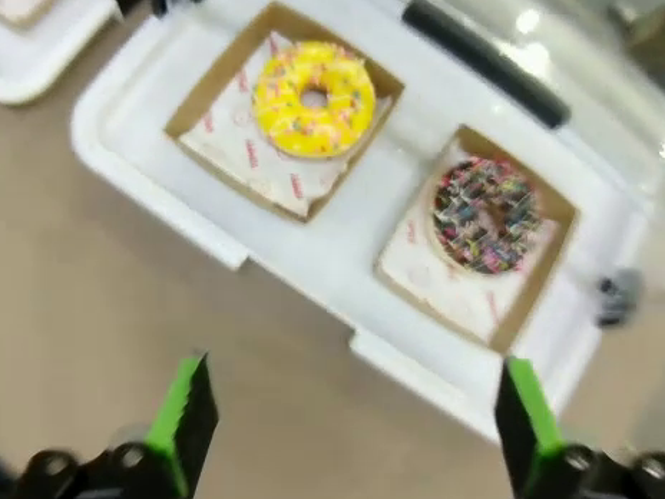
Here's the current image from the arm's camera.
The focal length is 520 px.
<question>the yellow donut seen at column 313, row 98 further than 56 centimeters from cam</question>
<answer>no</answer>
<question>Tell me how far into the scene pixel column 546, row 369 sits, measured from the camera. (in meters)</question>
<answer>0.415 meters</answer>
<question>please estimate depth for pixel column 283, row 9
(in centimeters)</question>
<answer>38.7 centimeters</answer>
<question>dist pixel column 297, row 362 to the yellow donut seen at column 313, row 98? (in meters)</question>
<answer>0.209 meters</answer>
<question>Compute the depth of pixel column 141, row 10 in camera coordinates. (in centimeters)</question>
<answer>40.3 centimeters</answer>
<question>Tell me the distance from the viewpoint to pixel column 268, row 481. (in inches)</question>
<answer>15.0 inches</answer>
